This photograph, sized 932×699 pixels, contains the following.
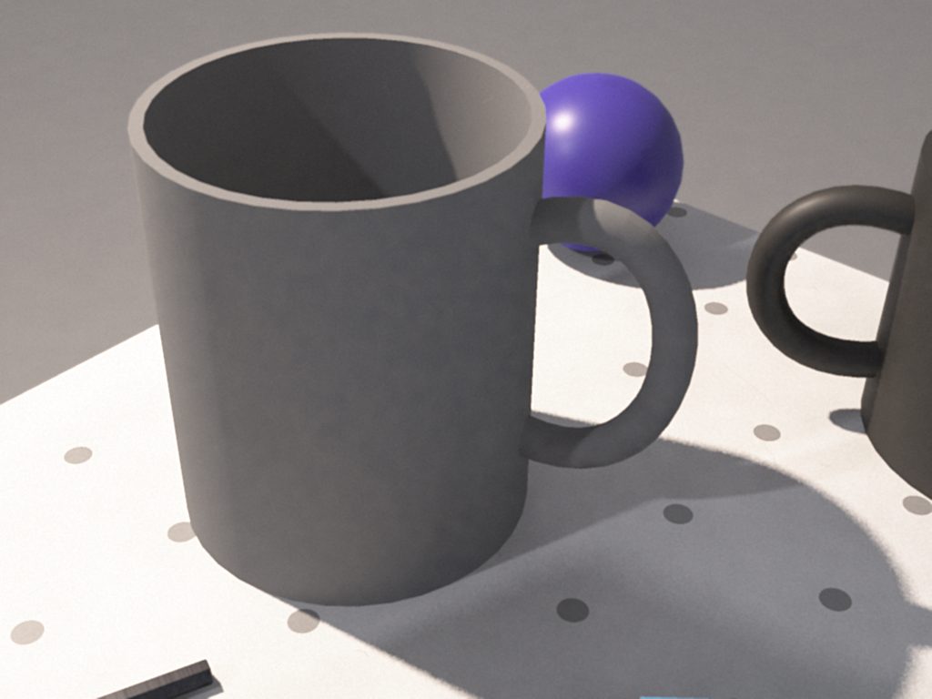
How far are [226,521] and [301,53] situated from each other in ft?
0.360

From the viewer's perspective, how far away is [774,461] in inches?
13.02

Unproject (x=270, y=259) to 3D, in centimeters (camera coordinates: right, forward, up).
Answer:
(-3.6, 23.6, 1.7)

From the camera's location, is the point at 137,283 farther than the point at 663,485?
Yes

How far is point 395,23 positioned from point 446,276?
116.83 inches

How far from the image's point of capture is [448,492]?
10.89 inches

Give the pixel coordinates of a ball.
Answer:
[611, 146]

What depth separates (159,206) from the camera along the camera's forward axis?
0.806 feet

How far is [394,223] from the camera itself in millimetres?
232

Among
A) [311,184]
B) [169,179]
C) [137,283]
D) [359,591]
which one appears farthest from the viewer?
[137,283]

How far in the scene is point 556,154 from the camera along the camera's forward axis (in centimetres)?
38.3

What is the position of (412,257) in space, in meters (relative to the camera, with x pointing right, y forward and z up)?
(-0.010, 0.238, 0.017)

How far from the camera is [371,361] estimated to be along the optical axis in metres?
0.249

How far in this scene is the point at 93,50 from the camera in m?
2.938

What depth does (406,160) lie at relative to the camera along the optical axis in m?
0.313

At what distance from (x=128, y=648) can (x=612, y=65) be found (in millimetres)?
2753

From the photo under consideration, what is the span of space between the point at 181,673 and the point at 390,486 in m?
0.059

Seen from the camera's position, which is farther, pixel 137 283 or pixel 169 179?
pixel 137 283
